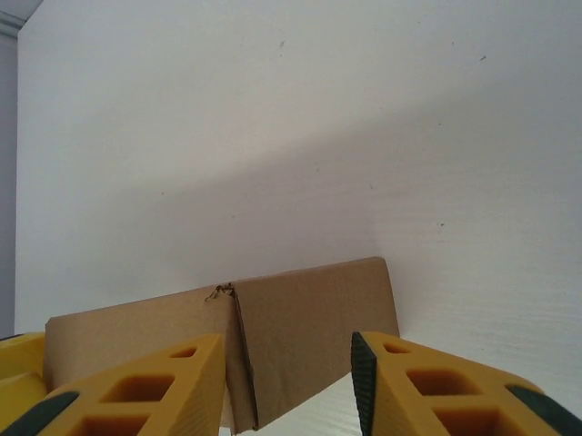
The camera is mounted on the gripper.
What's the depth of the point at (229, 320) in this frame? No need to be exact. 101 mm
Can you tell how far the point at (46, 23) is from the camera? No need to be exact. 499 mm
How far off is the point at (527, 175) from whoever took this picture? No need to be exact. 138 mm
